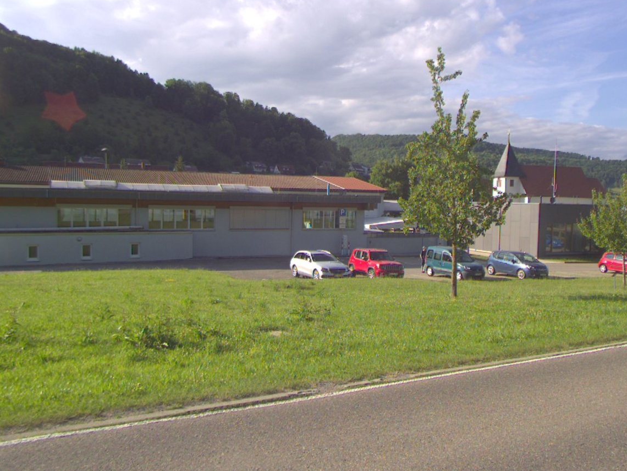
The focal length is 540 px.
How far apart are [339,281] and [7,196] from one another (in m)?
25.6

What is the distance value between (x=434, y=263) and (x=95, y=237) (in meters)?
21.9

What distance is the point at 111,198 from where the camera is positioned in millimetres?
37688

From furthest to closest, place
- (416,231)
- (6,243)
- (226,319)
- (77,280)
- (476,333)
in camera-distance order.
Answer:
(416,231)
(6,243)
(77,280)
(226,319)
(476,333)

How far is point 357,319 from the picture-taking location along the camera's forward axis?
1064cm

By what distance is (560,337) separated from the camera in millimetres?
7956

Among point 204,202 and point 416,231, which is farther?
point 416,231

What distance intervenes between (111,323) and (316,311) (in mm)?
4124

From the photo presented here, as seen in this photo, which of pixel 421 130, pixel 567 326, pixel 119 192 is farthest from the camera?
pixel 119 192

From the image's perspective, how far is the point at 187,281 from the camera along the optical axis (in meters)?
20.9

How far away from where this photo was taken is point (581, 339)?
7.93 meters

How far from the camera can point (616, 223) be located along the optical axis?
21625 mm

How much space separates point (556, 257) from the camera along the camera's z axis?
4784cm

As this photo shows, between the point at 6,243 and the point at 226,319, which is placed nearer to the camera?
the point at 226,319

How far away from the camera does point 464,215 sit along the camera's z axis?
1683 centimetres

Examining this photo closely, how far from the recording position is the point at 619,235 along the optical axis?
2204cm

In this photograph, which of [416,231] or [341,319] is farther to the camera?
[416,231]

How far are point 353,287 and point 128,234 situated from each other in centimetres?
2219

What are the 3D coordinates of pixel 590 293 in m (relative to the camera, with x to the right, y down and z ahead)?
(7.97, 1.61, 15.79)

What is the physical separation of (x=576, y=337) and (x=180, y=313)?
6.77m

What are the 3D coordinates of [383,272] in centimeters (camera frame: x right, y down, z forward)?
(326, 168, 2549)

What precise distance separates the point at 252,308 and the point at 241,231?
29875 mm

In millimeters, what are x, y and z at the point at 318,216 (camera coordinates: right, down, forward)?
(476, -1824, 52938)
